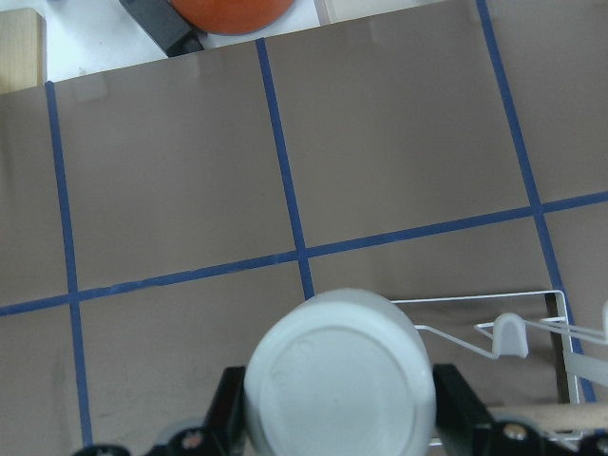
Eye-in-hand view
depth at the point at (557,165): 0.44 m
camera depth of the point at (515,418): 0.11 m
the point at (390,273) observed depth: 0.43 m
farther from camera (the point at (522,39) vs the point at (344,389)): The point at (522,39)
